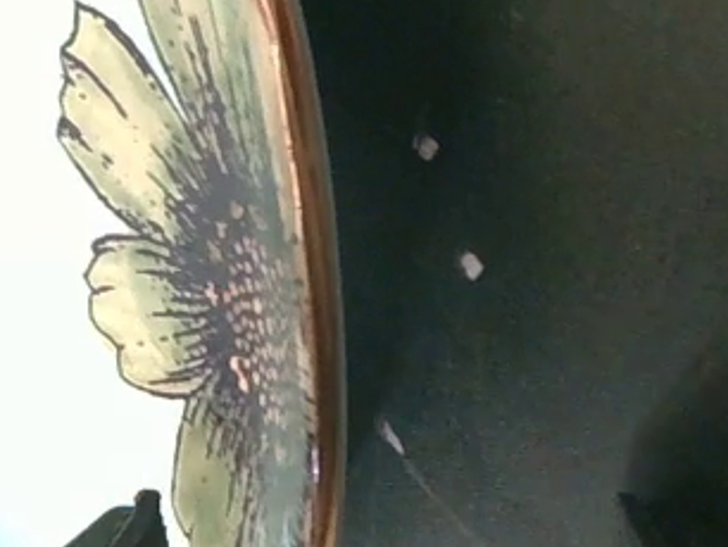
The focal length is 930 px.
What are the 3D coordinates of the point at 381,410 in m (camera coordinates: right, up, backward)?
(0.002, -0.017, -0.120)

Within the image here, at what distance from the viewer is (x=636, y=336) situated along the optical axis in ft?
0.29

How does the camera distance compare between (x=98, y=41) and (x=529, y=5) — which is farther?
(x=98, y=41)

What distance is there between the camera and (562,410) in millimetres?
98

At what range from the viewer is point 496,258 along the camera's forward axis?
0.320 ft

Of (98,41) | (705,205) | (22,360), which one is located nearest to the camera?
(705,205)

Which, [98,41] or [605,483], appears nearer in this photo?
[605,483]

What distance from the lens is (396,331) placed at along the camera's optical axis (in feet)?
0.37

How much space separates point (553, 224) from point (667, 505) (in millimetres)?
30

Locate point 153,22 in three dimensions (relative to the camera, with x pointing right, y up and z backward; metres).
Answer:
(-0.025, 0.030, -0.110)

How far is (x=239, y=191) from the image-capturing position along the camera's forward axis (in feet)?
0.35

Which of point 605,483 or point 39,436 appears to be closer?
point 605,483

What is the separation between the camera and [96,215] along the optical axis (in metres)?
0.14

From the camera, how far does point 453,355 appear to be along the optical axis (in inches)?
4.21

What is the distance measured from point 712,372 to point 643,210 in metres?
0.02

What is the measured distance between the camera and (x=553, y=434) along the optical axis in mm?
100

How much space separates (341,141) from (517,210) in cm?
2.5

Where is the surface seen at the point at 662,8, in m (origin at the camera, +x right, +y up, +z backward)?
(0.025, 0.022, -0.076)

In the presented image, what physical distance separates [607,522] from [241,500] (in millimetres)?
51

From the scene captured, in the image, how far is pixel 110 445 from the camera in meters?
0.16

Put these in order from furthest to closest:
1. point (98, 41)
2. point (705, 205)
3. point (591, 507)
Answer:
1. point (98, 41)
2. point (591, 507)
3. point (705, 205)

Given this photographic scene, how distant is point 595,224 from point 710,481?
0.03m

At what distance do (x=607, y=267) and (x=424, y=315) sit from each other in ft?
0.09
